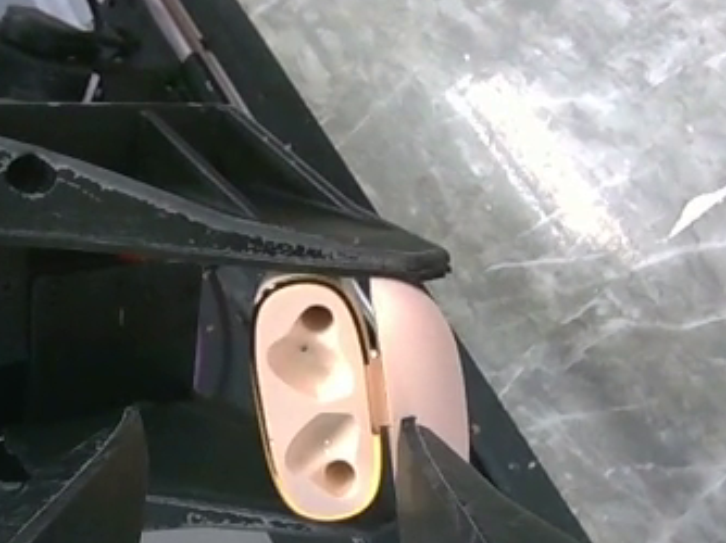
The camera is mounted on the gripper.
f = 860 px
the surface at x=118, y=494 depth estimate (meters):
0.123
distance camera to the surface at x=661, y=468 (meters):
0.342
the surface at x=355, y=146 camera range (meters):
0.441
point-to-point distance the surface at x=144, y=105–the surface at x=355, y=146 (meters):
0.247
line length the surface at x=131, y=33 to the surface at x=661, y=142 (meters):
0.334
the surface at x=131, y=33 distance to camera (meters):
0.534
